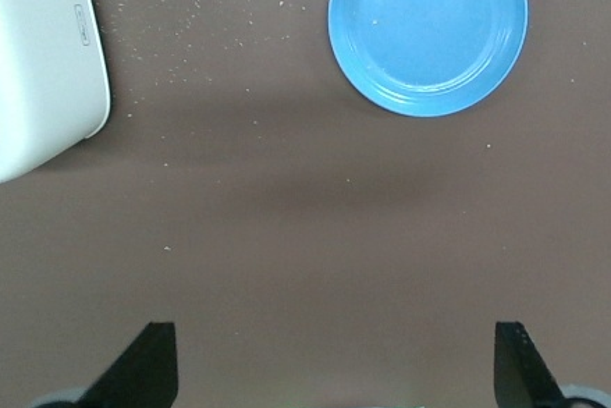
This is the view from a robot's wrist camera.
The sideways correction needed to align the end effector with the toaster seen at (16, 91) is 25.3 cm left.
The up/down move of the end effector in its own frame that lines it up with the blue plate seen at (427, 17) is 14.1 cm up.
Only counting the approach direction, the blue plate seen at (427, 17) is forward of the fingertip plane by 39.9 cm.
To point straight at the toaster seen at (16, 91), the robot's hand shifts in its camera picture up.
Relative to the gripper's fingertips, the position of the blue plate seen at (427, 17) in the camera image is higher.
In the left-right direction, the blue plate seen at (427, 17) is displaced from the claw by 6.6 cm right.
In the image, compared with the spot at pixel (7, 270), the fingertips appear lower.
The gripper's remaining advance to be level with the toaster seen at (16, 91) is 23.7 cm.
